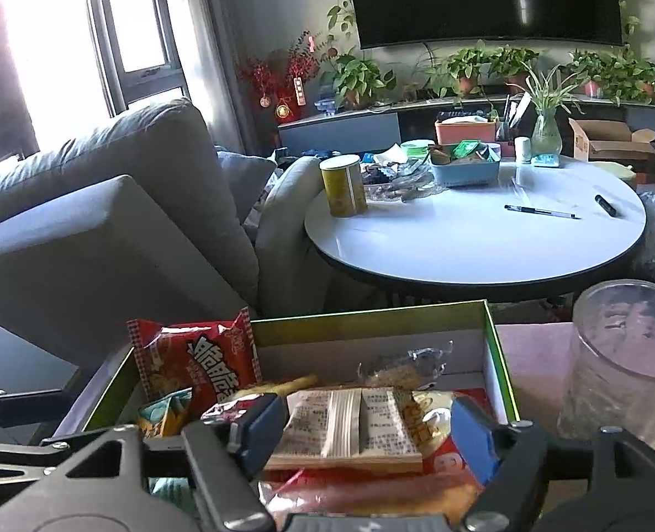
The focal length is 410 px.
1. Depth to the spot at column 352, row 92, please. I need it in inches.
82.0 in
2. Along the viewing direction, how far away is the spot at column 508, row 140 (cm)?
101.7 cm
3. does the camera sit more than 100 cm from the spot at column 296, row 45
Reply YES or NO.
YES
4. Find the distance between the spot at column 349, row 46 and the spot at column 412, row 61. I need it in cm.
36.7 cm
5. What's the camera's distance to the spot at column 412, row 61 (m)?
2.120 m
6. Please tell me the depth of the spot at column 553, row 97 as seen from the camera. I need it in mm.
904 mm
